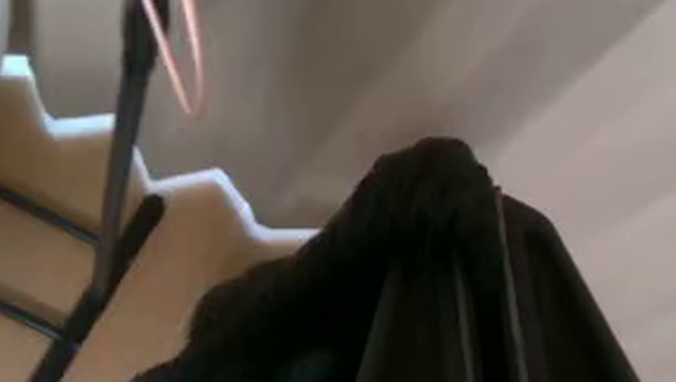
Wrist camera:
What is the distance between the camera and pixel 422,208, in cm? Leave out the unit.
11.1

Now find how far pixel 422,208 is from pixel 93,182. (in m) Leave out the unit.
1.293

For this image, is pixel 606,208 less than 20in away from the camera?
no

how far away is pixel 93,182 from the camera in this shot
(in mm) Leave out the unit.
1336

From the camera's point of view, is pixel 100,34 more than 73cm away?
yes

